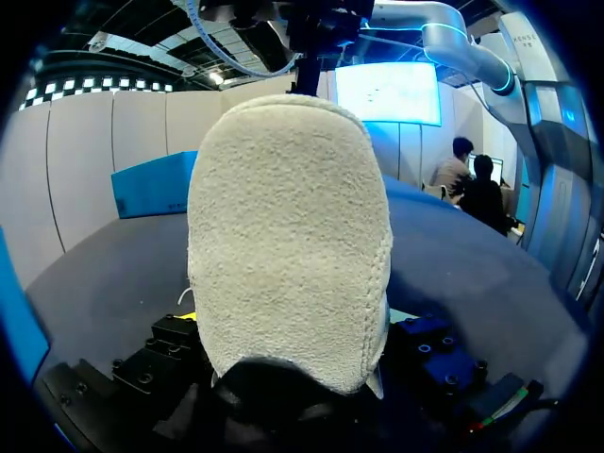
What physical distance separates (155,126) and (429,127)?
3.149m

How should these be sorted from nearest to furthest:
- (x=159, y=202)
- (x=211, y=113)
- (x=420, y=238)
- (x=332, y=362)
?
(x=332, y=362)
(x=420, y=238)
(x=159, y=202)
(x=211, y=113)

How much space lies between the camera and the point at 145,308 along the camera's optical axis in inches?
5.26

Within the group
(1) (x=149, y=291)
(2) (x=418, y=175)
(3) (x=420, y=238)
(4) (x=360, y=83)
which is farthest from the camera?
(2) (x=418, y=175)

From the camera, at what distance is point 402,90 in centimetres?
134.1

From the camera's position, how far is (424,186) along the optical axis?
1.733m

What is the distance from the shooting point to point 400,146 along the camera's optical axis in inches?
72.19

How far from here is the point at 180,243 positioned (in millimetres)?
261

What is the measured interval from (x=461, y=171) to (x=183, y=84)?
214.29 inches

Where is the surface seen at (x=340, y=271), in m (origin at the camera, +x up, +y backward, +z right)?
(-0.010, -0.050, 0.010)

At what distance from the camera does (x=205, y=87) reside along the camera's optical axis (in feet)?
10.852

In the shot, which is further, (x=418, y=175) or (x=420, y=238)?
(x=418, y=175)

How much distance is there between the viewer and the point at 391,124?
1.782 meters

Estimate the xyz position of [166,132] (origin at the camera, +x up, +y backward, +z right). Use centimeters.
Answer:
(123.4, -186.4, -168.0)

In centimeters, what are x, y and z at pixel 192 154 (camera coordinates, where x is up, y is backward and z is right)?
(17.8, -39.1, -25.2)

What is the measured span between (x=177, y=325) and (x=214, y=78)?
5.142 m

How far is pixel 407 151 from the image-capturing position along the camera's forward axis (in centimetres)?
180.3

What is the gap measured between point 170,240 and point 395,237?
34.3 centimetres

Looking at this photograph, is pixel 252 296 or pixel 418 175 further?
pixel 418 175

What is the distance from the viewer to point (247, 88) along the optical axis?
2.105 m

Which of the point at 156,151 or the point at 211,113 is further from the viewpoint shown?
the point at 211,113

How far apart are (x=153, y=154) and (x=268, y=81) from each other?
1708mm

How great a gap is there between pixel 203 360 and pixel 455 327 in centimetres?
16.6
